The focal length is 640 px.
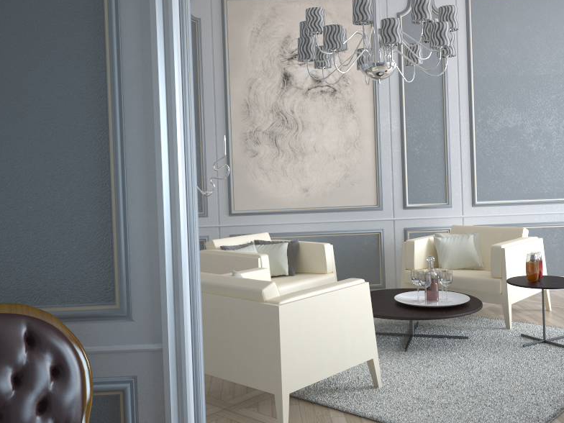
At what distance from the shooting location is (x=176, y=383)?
5.69 feet

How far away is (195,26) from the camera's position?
17.1 ft

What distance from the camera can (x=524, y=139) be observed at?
5389 millimetres

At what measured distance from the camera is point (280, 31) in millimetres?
5254

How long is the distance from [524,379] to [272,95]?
300 cm

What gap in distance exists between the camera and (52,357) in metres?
1.55

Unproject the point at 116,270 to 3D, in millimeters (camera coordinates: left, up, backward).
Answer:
(437, -156, -1692)

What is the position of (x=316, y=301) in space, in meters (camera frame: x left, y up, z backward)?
(-0.15, -0.40, -2.91)

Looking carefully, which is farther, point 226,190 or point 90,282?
point 226,190

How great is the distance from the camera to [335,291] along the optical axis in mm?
3019

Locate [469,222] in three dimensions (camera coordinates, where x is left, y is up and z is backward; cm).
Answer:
(-159, -9, -542)

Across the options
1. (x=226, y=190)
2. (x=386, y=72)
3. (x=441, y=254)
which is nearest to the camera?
(x=386, y=72)

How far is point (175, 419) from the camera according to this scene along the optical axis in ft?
5.70

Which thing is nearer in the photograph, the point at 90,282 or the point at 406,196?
the point at 90,282

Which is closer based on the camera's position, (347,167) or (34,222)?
(34,222)

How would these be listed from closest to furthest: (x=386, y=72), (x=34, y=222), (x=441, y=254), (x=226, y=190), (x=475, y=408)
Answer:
(x=34, y=222), (x=475, y=408), (x=386, y=72), (x=441, y=254), (x=226, y=190)

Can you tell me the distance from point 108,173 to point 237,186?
3651mm

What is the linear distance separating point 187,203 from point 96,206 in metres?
0.24

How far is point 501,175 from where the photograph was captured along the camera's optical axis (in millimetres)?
5403

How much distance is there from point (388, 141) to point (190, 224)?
3795 mm

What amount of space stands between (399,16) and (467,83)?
0.81 m

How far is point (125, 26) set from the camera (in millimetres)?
1655

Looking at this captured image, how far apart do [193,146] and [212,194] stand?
11.2ft
